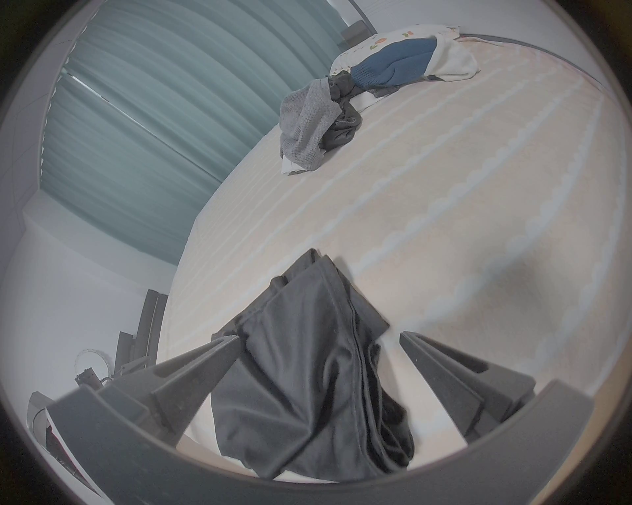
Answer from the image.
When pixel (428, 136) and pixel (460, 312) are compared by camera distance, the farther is pixel (428, 136).
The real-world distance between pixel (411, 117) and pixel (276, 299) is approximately 351 millimeters.
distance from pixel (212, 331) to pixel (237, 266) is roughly 153 millimeters
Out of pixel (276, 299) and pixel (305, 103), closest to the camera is pixel (276, 299).
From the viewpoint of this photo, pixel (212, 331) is 311 millimeters away.
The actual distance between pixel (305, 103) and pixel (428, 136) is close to 227 millimeters.
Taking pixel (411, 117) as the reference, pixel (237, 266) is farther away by 132 millimeters.
